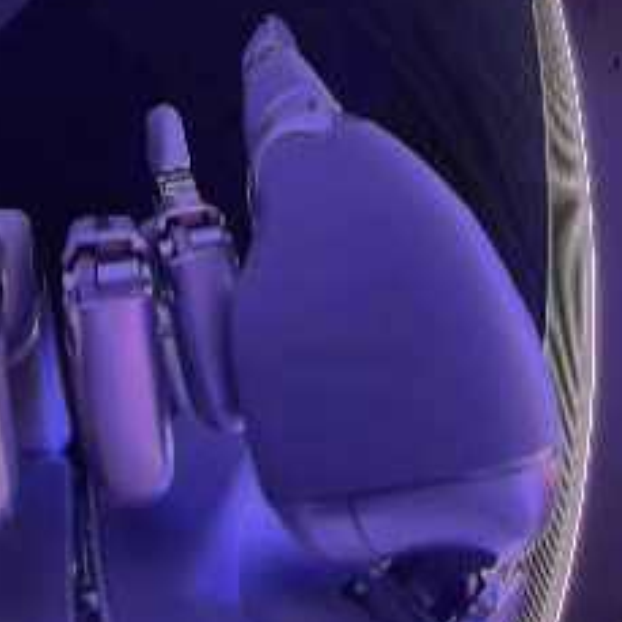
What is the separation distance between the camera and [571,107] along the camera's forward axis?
149.8 cm

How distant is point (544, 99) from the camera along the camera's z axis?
1619mm

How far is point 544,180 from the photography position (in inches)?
59.82

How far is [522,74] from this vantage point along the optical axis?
149.2cm

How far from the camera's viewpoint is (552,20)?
169.7 centimetres

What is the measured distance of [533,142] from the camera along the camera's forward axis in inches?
58.10
